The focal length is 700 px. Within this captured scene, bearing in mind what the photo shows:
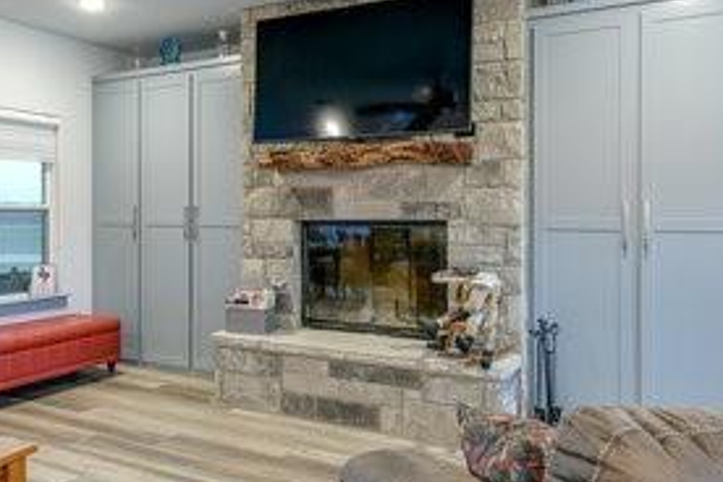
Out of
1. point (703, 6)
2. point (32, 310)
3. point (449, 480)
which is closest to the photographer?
point (449, 480)

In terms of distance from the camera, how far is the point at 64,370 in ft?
14.9

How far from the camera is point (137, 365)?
17.4ft

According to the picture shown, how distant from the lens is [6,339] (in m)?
4.19

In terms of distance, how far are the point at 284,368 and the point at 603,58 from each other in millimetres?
2516

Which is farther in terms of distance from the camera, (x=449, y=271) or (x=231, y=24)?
(x=231, y=24)

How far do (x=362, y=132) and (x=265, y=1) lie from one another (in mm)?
1156

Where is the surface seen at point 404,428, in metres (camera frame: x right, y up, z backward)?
(0.21, -1.02, -3.91)

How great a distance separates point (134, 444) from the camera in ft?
11.8

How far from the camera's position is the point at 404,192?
4.27 metres

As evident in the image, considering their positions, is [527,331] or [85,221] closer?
[527,331]

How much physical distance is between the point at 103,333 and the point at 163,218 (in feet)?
3.16

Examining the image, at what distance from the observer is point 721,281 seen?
378 cm

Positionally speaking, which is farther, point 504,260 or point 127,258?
point 127,258

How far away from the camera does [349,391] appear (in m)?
4.04

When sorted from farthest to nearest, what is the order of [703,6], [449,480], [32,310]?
[32,310] → [703,6] → [449,480]

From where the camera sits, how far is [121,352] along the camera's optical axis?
5280 millimetres

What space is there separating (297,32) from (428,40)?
2.83 ft

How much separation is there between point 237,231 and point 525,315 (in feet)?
6.78

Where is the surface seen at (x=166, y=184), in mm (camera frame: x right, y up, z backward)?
(-1510, 432, -5146)

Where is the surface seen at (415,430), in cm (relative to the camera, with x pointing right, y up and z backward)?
(26, -103, -389)

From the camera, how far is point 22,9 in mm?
4445

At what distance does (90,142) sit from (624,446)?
5.23 m
